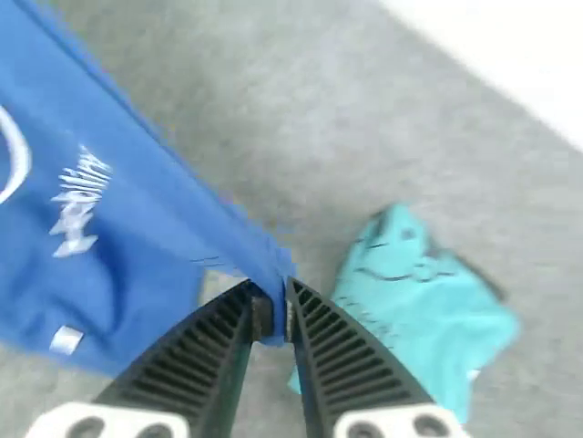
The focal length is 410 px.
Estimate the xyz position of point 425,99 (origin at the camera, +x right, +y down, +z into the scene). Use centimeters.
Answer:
(12.8, -12.2, 42.1)

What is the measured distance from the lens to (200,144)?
1.058 ft

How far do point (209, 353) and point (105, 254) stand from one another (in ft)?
0.715

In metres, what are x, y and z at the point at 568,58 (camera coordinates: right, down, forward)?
(0.273, -0.163, 0.416)

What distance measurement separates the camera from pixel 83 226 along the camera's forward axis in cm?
27.1

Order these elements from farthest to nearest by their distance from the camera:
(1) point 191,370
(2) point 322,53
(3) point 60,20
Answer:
(2) point 322,53, (3) point 60,20, (1) point 191,370

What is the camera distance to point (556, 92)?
45.8 cm

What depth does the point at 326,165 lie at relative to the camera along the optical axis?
1.193 ft

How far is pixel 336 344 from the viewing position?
10.0 centimetres

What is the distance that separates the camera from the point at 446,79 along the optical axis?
0.437 m

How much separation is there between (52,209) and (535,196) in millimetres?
465

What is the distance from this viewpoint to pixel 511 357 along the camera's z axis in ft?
1.337

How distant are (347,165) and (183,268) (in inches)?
6.67

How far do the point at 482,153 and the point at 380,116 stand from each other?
0.129 metres

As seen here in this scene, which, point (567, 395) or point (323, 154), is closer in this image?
point (323, 154)

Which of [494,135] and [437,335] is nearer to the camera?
[437,335]

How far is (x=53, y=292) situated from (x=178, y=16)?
0.228 meters

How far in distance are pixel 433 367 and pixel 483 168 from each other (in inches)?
8.81

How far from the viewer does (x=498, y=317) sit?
339 millimetres

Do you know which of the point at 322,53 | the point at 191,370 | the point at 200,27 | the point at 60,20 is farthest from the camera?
the point at 322,53

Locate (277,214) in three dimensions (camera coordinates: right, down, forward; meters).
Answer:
(-0.019, -0.004, 0.338)

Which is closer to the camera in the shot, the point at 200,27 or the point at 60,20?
the point at 60,20

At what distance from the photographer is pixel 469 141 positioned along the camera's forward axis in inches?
17.14
